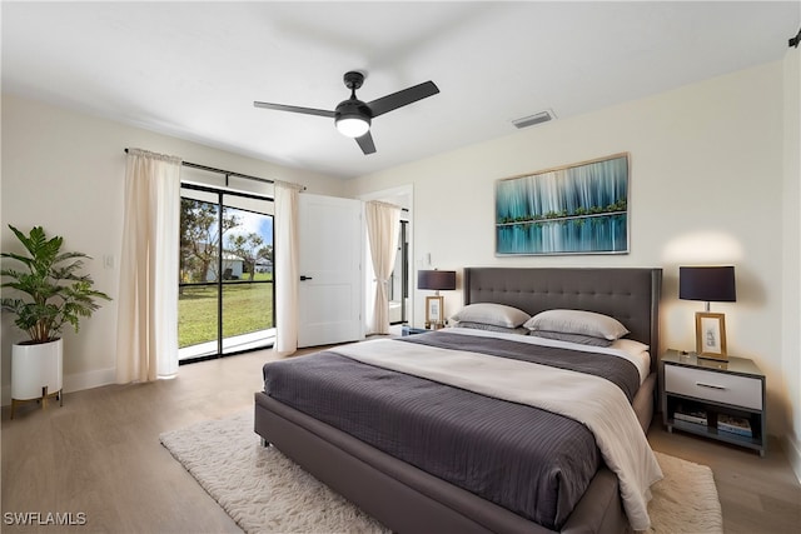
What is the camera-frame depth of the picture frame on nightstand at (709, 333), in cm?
257.2
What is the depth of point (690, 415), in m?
2.48
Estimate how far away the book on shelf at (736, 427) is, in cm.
233.6
